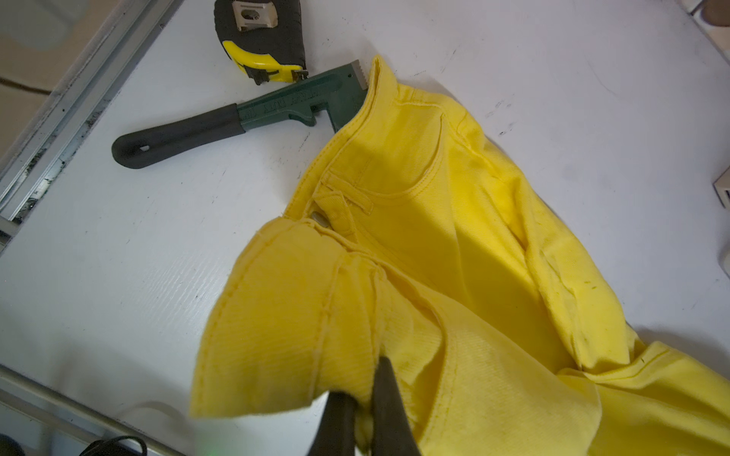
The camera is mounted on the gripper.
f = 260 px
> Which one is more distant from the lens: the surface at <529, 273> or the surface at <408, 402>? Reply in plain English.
Farther: the surface at <529, 273>
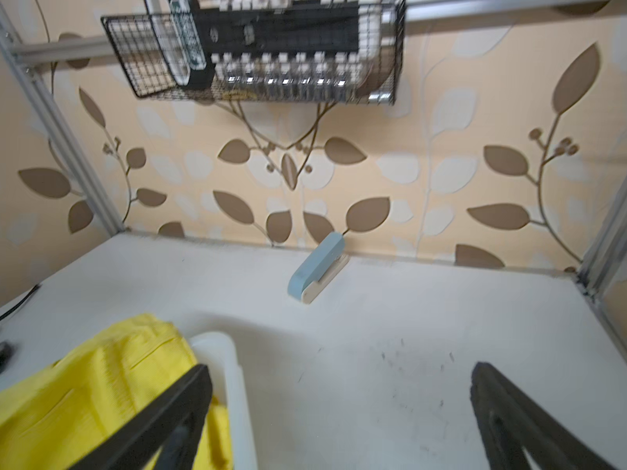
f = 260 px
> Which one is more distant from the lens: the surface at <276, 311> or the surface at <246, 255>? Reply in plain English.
Farther: the surface at <246, 255>
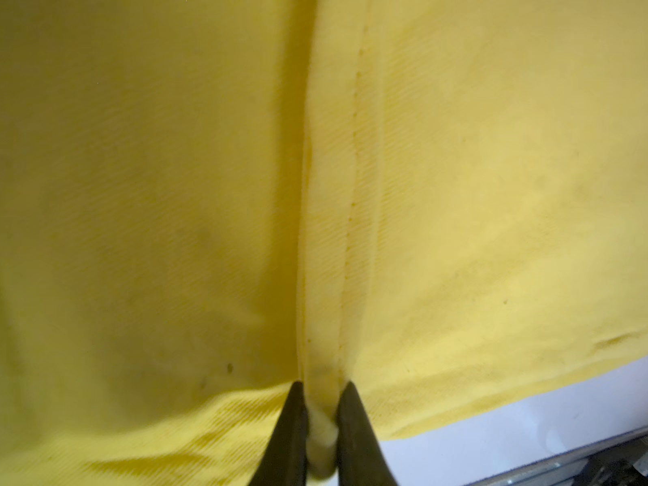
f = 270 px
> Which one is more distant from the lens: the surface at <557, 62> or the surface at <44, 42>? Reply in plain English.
Farther: the surface at <557, 62>
